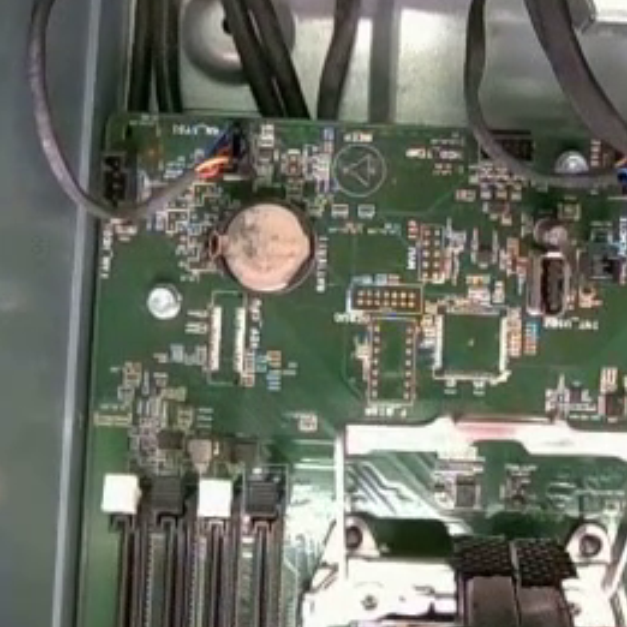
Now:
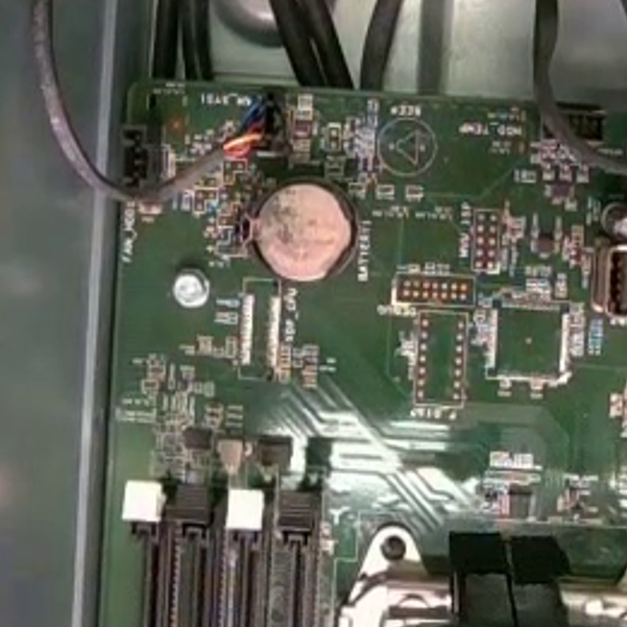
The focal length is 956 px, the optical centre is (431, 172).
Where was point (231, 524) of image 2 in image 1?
[202, 515]
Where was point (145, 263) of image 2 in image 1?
[121, 278]
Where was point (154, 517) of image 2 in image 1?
[131, 509]
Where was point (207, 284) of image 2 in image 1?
[179, 297]
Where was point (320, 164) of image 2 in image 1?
[281, 187]
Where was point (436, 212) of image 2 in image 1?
[386, 228]
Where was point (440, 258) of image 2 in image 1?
[391, 269]
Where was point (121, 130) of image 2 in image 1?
[101, 158]
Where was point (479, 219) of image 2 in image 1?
[424, 234]
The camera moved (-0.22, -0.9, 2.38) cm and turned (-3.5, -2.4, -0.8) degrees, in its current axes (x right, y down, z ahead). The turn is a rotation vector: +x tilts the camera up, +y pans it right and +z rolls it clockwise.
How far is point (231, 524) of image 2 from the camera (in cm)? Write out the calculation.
In image 1: (202, 515)
Lens distortion: small
With the camera's turn undone = (202, 515) rotated by (3.5, 2.4, 0.8) degrees = (244, 445)
Shift in y = 445 - 524 = -79 px
Pixels from centre = 445 - 172 = 273 px
Depth = (focal length * move down - pixels from centre * move ahead) / shift = (956 * (-0.9) - 273 * 2.38) / (-79) = (-860.4 - 649.74) / (-79) = -1510.14 / (-79) = 19.1 cm
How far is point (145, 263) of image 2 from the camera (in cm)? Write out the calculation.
In image 1: (121, 278)
Lens distortion: small
With the camera's turn undone = (121, 278) rotated by (3.5, 2.4, 0.8) degrees = (165, 214)
Shift in y = 214 - 263 = -49 px
Pixels from centre = 214 - 172 = 42 px
Depth = (focal length * move down - pixels from centre * move ahead) / shift = (956 * (-0.9) - 42 * 2.38) / (-49) = (-860.4 - 99.96) / (-49) = -960.36 / (-49) = 19.6 cm
